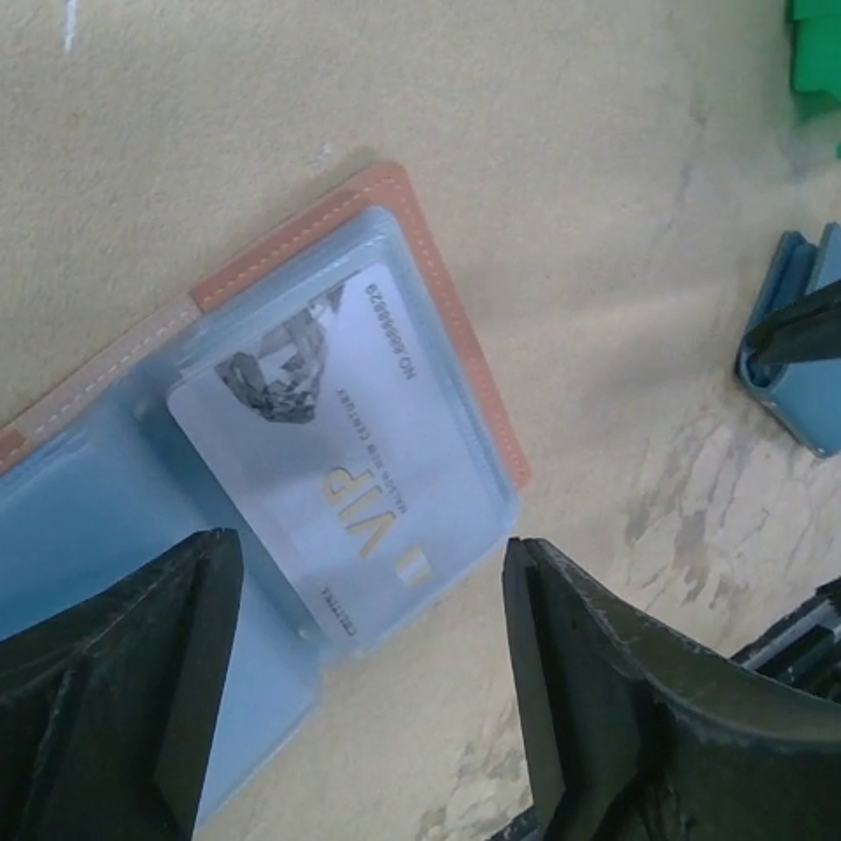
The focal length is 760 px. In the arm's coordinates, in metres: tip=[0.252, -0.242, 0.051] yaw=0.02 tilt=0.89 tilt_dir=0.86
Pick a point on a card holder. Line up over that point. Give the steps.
Card holder: at (128, 468)
Spot straight below the gripper: (295, 513)
Error right in the image ~ -0.036 m
Error up in the image ~ 0.016 m
Image right, in the arm's axes = (cos(yaw), sin(yaw)) = (cos(0.02), sin(0.02)) = (1.000, 0.020)
Image up, in the arm's axes = (-sin(yaw), cos(yaw)) = (-0.020, 1.000)
Move = error right * image right + error up * image up = -0.036 * (1.000, 0.020) + 0.016 * (-0.020, 1.000) = (-0.036, 0.015) m
New position = tip + move = (0.252, -0.242) + (-0.036, 0.015) = (0.216, -0.227) m
Distance to move = sqrt((-0.036)**2 + 0.015**2) = 0.039 m
Lined up before moving (within 0.02 m)? 0.039 >= 0.02, so no
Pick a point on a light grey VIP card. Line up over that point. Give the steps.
Light grey VIP card: at (319, 416)
Spot straight below the gripper: (295, 513)
Error right in the image ~ 0.004 m
Error up in the image ~ 0.022 m
Image right, in the arm's axes = (cos(yaw), sin(yaw)) = (cos(0.02), sin(0.02)) = (1.000, 0.020)
Image up, in the arm's axes = (-sin(yaw), cos(yaw)) = (-0.020, 1.000)
Move = error right * image right + error up * image up = 0.004 * (1.000, 0.020) + 0.022 * (-0.020, 1.000) = (0.004, 0.022) m
New position = tip + move = (0.252, -0.242) + (0.004, 0.022) = (0.256, -0.220) m
Distance to move = sqrt(0.004**2 + 0.022**2) = 0.022 m
Lined up before moving (within 0.02 m)? 0.022 >= 0.02, so no
